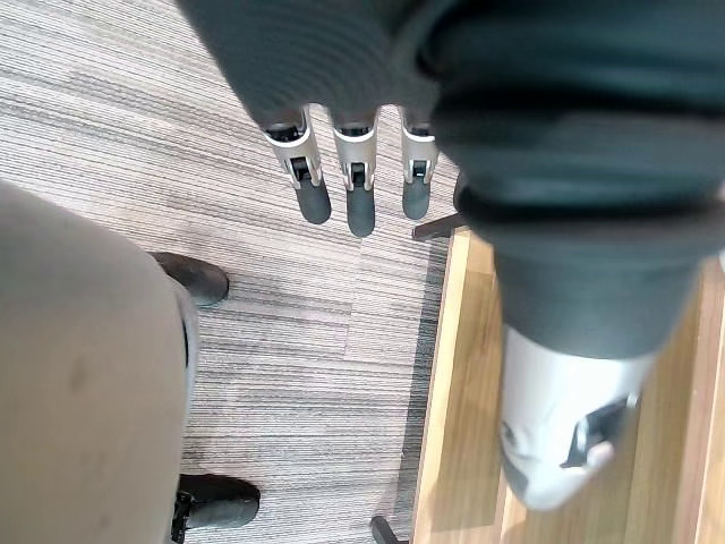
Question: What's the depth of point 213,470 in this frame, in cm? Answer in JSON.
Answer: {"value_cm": 51.4}

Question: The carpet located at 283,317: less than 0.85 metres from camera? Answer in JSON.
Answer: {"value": true}

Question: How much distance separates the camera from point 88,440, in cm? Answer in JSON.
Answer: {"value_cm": 12.2}

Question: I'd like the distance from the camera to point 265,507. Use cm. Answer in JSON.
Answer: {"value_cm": 54.2}

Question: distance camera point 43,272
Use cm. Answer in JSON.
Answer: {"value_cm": 12.2}

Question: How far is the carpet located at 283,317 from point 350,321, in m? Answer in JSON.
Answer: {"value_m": 0.114}

